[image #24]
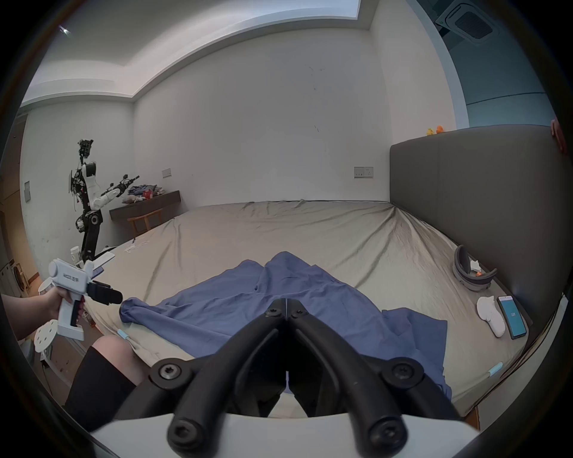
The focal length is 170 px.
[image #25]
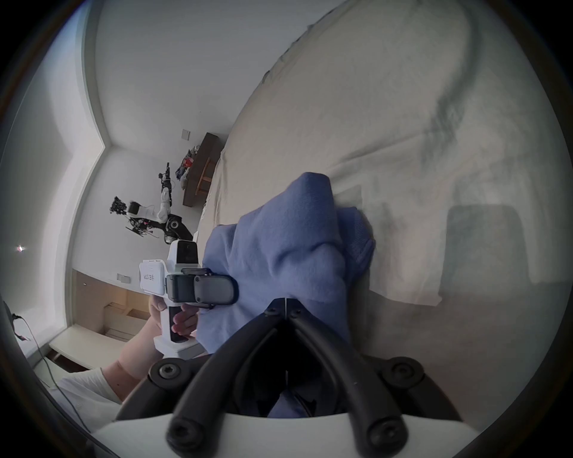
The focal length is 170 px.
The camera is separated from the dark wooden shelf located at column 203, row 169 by 148.8 cm.
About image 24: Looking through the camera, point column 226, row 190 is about 161.7 cm away.
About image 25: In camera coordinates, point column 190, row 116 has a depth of 129.8 cm.
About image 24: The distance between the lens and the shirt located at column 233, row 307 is 36.8 cm.
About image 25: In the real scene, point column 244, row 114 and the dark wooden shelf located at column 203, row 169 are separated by 80.2 cm, point to point.
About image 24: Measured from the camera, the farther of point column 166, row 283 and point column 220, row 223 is point column 220, row 223.
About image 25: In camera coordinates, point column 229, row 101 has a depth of 116.9 cm.
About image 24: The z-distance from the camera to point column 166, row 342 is 25.7 cm.
